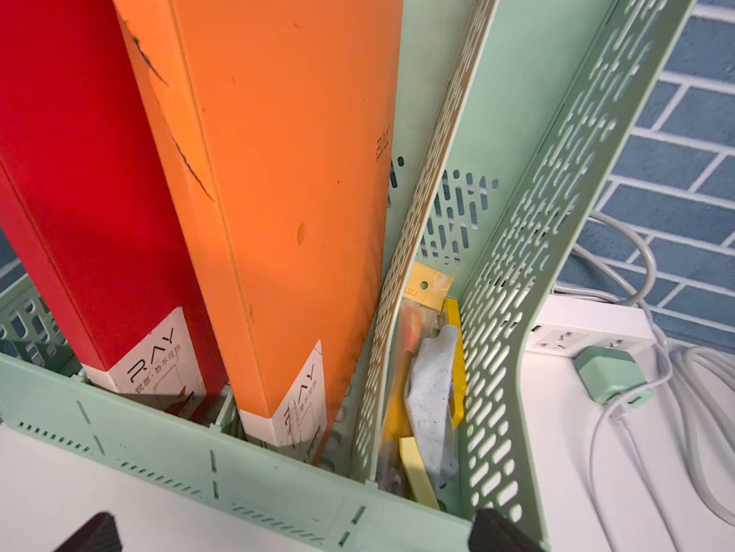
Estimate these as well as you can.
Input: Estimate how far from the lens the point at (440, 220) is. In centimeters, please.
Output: 37.0
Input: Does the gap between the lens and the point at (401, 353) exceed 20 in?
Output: no
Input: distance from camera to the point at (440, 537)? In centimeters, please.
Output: 17.7
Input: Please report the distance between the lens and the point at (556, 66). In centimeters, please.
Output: 29.7
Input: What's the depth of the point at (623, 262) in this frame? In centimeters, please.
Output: 47.8
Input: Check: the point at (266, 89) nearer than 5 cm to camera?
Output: no
